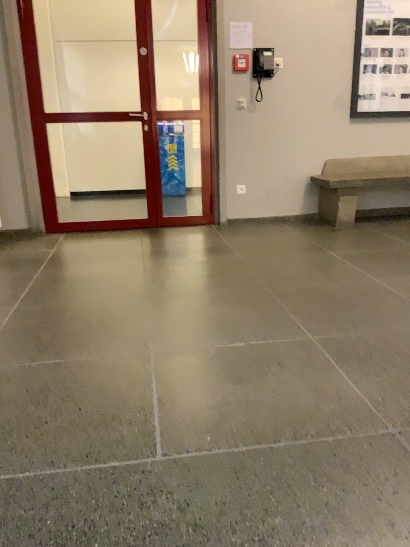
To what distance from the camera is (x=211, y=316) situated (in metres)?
2.34

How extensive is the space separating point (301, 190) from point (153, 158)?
152 centimetres

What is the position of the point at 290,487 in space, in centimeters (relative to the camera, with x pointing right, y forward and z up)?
(23, 121, -58)

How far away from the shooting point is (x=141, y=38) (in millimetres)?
4082

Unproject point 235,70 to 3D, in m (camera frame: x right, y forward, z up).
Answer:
(0.29, 4.21, 1.82)

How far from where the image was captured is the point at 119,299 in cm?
262

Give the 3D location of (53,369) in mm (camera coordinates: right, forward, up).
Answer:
(-610, 1839, -413)

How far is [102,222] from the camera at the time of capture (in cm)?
453

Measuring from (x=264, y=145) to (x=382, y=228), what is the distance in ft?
4.48

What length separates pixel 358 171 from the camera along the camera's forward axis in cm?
430

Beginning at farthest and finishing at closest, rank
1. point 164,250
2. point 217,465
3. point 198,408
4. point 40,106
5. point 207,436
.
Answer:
point 40,106 → point 164,250 → point 198,408 → point 207,436 → point 217,465

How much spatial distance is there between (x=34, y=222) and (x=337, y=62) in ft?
10.7

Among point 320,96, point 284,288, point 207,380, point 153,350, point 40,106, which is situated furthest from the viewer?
point 320,96

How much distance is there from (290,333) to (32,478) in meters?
1.27

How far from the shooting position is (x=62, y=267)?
3.31m

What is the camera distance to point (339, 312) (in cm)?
236

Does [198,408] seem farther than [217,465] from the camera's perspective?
Yes

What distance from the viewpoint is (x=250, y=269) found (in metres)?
3.11

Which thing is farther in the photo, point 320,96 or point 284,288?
point 320,96

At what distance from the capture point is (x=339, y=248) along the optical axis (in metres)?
3.60

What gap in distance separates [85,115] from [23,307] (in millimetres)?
2359

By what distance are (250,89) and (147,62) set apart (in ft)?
3.20
